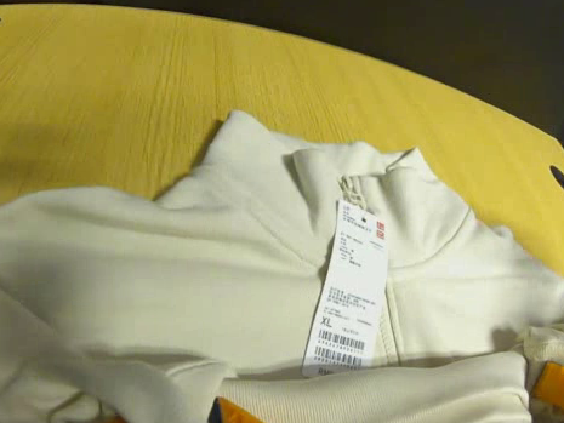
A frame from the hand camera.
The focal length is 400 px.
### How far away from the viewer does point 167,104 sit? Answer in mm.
approximately 259 millimetres

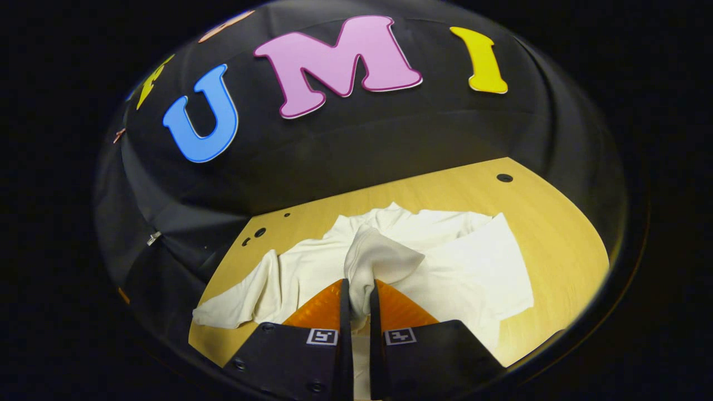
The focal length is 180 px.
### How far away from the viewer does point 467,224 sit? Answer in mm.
approximately 309 millimetres

